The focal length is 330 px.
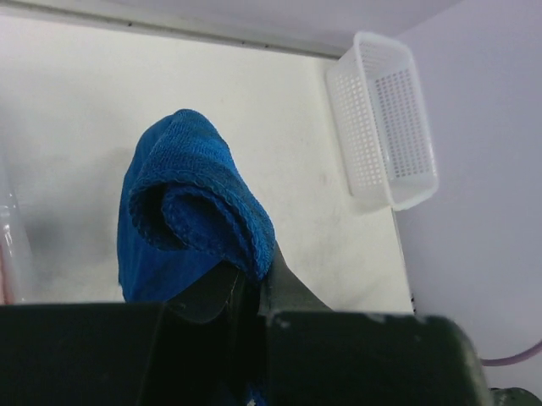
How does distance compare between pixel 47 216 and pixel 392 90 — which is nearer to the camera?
pixel 47 216

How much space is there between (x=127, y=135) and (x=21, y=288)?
0.673 ft

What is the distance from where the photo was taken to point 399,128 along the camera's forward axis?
807 mm

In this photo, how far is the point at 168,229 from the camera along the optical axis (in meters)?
0.122

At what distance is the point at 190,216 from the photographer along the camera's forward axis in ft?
0.372

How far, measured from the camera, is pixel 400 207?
66.2 cm

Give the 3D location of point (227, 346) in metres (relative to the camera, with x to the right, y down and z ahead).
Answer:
(-0.007, 0.022, 0.052)

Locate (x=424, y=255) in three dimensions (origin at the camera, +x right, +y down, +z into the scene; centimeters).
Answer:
(40.3, 12.7, 85.9)

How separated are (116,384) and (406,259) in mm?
954

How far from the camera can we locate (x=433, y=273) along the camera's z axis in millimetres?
852

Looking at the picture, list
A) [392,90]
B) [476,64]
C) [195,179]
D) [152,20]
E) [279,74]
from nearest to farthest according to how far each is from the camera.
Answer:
[195,179]
[152,20]
[279,74]
[476,64]
[392,90]

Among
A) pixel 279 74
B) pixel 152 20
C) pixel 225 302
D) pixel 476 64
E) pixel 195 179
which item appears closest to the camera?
pixel 225 302

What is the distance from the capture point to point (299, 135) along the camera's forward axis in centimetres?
63.5

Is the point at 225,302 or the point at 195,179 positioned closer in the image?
the point at 225,302

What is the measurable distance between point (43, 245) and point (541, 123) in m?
0.846

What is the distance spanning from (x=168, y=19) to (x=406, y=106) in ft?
1.849

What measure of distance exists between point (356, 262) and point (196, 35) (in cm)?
53.0

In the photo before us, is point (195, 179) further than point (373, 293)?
No

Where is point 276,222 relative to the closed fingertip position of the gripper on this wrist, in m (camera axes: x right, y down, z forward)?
(0.017, 0.009, 0.421)

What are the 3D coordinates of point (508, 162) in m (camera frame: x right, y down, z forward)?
(0.502, -0.093, 0.691)

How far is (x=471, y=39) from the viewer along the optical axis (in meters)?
0.691

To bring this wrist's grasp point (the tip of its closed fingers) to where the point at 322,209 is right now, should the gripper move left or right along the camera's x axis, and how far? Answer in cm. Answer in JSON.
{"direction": "right", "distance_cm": 10.9}

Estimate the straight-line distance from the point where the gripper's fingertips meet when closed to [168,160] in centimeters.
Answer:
5.7

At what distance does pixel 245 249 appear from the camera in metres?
0.106

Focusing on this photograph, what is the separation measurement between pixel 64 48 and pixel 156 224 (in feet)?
1.241

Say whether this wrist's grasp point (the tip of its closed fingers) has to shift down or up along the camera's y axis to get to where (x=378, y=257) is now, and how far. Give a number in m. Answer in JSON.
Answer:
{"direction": "down", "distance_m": 0.100}

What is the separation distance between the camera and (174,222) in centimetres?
11.3
